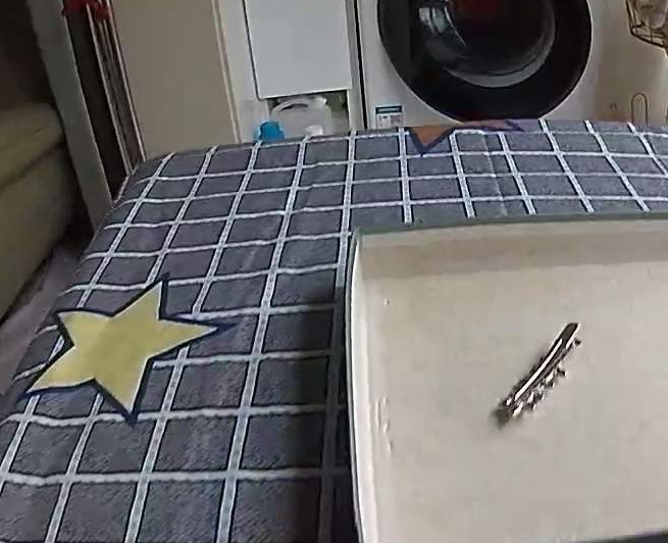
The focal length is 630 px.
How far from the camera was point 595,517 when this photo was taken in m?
0.218

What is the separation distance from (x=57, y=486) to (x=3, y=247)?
3.195ft

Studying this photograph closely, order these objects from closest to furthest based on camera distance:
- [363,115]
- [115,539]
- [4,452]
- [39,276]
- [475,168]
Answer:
[115,539] → [4,452] → [475,168] → [39,276] → [363,115]

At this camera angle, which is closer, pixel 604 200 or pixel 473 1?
pixel 604 200

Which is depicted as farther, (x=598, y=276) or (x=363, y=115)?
(x=363, y=115)

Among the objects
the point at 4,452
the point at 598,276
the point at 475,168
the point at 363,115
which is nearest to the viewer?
the point at 4,452

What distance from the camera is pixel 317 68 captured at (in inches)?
59.94

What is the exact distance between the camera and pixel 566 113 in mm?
1495

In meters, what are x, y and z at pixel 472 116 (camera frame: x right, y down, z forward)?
(0.313, -0.368, 1.423)

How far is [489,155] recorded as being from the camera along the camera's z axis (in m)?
0.505

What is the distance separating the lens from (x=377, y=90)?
5.002 ft

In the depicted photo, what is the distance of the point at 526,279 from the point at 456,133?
0.229m

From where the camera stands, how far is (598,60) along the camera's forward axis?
55.30 inches

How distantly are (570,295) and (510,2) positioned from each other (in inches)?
44.29

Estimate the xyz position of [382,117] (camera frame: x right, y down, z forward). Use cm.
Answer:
(11.6, -39.1, 156.4)

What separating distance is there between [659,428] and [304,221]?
0.278 m

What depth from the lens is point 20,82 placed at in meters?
1.299

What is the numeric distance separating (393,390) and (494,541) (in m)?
0.094

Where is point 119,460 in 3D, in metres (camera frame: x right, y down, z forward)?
(-0.105, 0.086, 0.281)

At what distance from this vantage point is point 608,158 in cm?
48.8

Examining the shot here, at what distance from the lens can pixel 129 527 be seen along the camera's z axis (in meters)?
0.248

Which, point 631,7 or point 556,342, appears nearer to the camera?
point 556,342

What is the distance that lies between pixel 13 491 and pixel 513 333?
0.269 m
